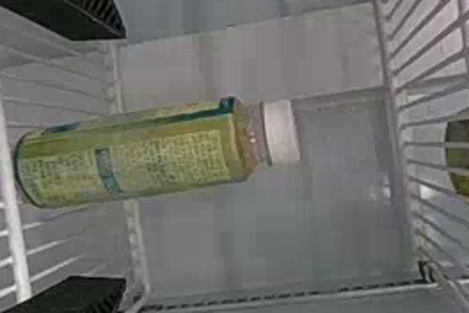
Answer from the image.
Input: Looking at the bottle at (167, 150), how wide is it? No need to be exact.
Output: Around 0.05 m.
